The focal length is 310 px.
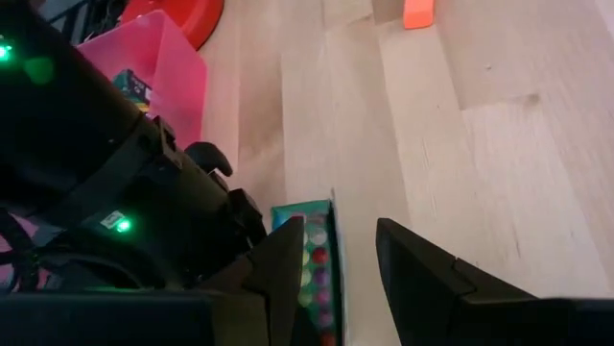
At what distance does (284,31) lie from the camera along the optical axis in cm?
31.4

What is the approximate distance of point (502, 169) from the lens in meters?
0.199

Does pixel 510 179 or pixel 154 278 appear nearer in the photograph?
pixel 154 278

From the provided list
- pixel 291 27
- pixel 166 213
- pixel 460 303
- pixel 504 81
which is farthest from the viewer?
pixel 291 27

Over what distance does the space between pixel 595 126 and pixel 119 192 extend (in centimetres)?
25.6

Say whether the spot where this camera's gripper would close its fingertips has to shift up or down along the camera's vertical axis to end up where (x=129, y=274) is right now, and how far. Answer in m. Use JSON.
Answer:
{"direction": "down", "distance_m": 0.023}

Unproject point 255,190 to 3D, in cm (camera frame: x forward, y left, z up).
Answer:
(26.8, 4.7, -1.2)

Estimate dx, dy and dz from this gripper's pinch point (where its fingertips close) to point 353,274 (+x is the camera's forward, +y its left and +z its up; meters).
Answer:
(0.105, -0.020, -0.049)

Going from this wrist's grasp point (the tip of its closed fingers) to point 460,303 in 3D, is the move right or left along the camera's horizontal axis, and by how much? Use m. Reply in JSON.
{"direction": "right", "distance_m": 0.017}

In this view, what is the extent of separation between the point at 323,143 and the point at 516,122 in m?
0.136

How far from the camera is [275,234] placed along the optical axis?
3.44 inches

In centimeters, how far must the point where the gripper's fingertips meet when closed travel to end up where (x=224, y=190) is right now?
7.1

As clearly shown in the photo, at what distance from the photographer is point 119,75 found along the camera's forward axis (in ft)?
0.892

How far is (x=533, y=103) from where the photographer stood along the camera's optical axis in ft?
0.668

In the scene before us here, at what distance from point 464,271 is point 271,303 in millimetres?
42

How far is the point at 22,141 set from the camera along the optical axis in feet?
0.305

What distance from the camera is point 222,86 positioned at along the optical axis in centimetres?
32.5

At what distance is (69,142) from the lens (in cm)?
9.9

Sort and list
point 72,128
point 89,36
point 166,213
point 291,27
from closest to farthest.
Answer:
1. point 72,128
2. point 166,213
3. point 291,27
4. point 89,36

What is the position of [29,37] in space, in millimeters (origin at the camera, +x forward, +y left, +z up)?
(90, 82, 40)

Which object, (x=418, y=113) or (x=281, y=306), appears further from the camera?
(x=418, y=113)

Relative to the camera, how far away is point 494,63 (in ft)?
0.726

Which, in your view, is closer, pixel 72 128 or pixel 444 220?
pixel 72 128

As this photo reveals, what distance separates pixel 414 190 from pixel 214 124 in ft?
0.668

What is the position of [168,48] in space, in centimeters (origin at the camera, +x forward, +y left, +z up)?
(28.3, 13.0, 11.7)

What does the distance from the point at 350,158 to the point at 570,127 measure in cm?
14.1

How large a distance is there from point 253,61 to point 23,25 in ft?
0.792
